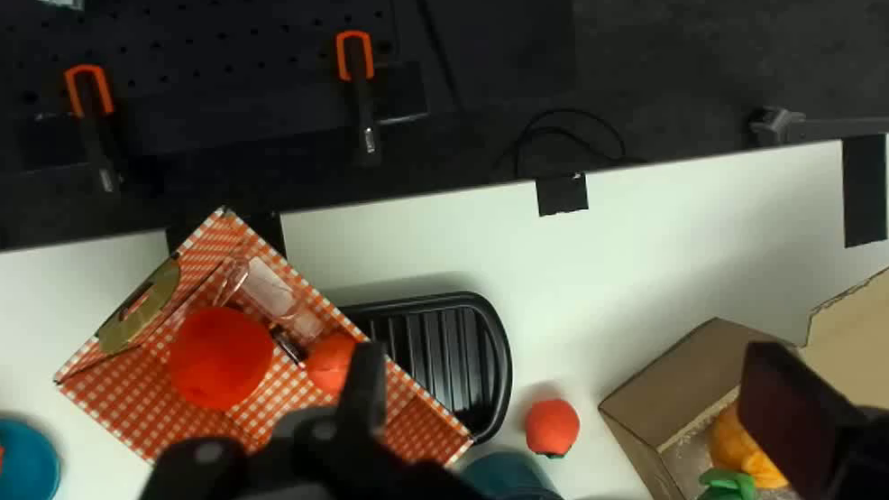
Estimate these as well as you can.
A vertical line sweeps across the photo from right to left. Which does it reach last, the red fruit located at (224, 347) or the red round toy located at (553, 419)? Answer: The red fruit
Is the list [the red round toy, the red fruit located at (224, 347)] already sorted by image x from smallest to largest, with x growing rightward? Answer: No
